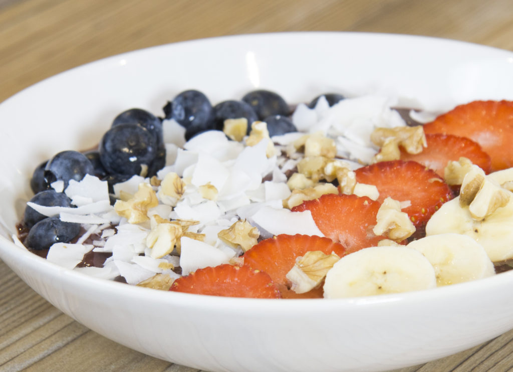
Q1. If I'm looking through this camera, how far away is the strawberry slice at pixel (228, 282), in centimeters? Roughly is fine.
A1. 24 cm.

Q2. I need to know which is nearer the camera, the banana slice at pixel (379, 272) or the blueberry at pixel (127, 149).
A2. The banana slice.

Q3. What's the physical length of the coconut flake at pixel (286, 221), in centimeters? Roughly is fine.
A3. 2 cm.

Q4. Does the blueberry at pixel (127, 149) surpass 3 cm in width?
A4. No.

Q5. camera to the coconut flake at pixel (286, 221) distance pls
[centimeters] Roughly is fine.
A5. 27 cm.

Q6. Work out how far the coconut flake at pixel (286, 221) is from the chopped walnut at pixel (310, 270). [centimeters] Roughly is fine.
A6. 3 cm.

